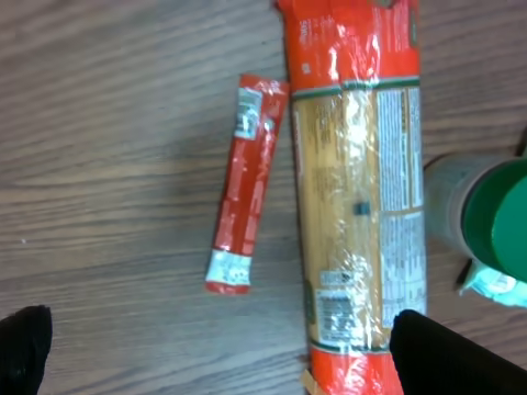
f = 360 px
Q: Is the green lid leftwards compared to the claw?
A: no
Q: 27 centimeters forward along the gripper axis — would that still leave it short of the long orange-and-red pasta pack?
A: no
Q: The slim red stick packet: nearer than 8 centimeters to the end effector's fingertips?
A: no
Q: Looking at the gripper, is the long orange-and-red pasta pack off to its left or its right?
A: right
Q: How far must I push the gripper forward so the fingertips line up with the green lid?
A: 8.5 centimeters
